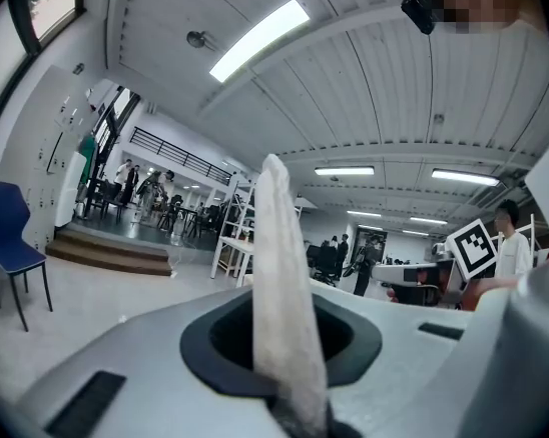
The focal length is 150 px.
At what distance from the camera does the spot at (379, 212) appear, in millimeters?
4614 mm
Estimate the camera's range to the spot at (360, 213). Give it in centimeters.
479.5 cm
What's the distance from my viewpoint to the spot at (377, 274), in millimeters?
211 mm
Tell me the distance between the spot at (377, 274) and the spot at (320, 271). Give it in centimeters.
442.3 cm
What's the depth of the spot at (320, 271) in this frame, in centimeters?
422.0 cm
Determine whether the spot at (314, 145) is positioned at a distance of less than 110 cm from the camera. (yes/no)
No
